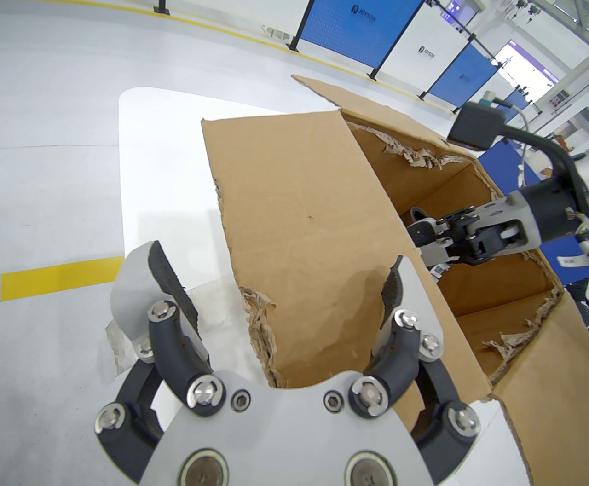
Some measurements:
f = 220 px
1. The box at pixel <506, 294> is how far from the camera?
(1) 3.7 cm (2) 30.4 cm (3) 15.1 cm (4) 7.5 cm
(2) 30.4 cm
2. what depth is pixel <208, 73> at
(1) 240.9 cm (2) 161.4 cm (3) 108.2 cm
(2) 161.4 cm
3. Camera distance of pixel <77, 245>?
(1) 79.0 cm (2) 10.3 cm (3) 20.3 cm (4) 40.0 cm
(1) 79.0 cm
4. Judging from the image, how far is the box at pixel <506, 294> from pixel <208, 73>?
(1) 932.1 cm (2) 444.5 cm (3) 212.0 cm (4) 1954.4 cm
(3) 212.0 cm
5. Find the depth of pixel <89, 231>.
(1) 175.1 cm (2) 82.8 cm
(2) 82.8 cm
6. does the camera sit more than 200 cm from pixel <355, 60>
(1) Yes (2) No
(1) Yes
